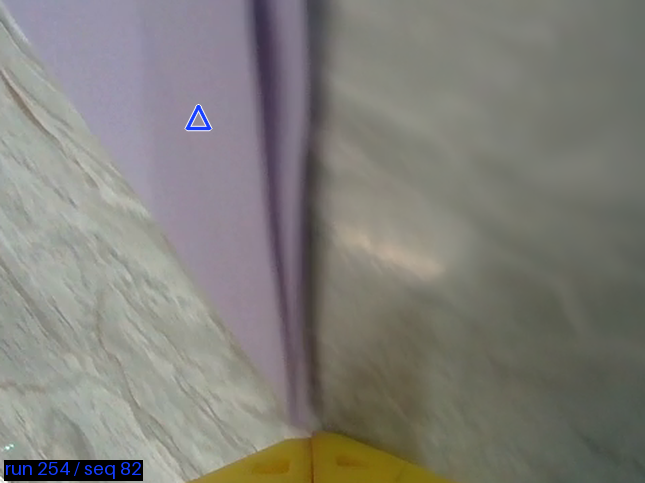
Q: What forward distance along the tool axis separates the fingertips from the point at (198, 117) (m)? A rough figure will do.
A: Approximately 0.02 meters
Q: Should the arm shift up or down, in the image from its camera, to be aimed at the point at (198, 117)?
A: Up
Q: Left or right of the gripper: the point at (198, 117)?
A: Left
